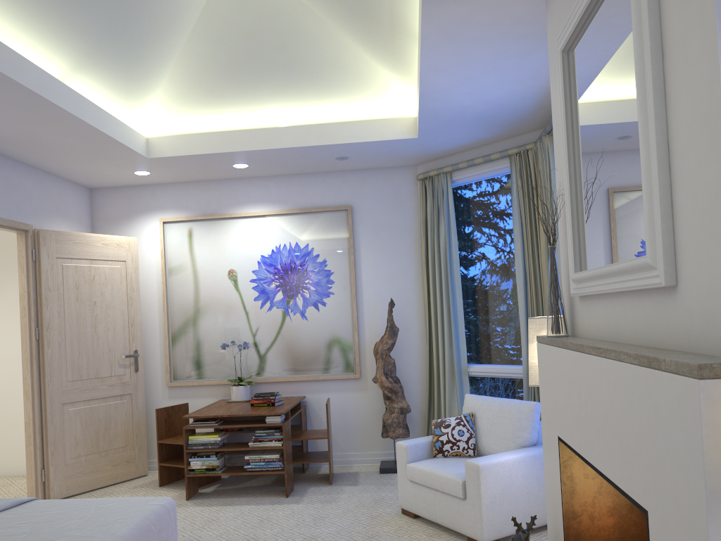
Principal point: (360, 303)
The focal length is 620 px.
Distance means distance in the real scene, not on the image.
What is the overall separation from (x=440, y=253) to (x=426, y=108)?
148cm

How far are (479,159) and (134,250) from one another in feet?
9.66

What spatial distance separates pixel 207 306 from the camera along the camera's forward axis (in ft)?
17.7

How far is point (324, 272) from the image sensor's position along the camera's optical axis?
5313mm

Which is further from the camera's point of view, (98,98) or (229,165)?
(229,165)

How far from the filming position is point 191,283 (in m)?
5.41

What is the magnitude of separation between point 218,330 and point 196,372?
42 centimetres

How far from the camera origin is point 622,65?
65.2 inches

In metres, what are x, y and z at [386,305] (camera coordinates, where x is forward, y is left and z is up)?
(5.28, -0.22, -0.01)

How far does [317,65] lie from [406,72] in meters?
0.62

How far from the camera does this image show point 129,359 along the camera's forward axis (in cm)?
520

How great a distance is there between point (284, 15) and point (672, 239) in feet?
10.6

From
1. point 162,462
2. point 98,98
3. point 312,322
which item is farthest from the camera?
point 312,322

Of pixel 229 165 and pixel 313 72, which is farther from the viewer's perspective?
pixel 229 165

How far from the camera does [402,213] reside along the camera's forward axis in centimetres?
528

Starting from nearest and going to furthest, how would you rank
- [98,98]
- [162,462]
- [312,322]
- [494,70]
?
1. [494,70]
2. [98,98]
3. [162,462]
4. [312,322]

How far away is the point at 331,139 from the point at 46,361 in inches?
105

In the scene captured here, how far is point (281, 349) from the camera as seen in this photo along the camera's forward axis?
533 cm

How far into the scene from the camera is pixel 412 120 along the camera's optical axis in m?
4.44

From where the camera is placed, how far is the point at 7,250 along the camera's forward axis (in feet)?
18.2

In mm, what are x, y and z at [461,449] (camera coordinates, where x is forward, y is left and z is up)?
(3806, -617, -889)

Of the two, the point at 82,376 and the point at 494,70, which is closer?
the point at 494,70

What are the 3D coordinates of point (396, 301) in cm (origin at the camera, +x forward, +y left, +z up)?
(527, -30, 2)
